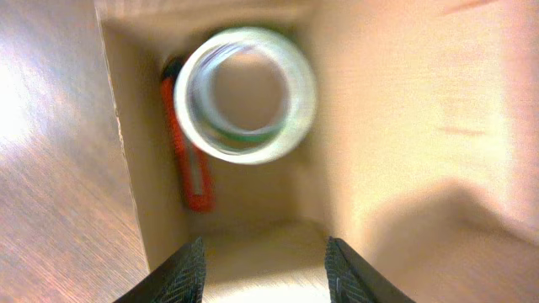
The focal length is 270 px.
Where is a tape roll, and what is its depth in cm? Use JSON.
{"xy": [263, 40], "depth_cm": 19.3}
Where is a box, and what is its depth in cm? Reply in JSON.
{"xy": [392, 181], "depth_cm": 19.7}
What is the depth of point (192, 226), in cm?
27.7
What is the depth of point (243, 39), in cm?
19.2
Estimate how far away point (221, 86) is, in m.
0.27
